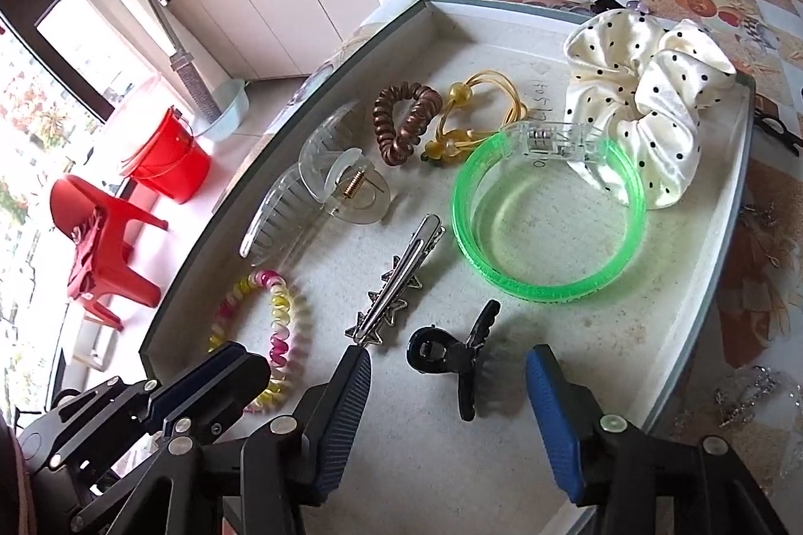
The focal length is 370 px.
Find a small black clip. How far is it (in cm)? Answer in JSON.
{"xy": [434, 351], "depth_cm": 12.7}
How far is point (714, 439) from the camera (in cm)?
6.2
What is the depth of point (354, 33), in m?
0.27
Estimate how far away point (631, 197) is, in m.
0.13
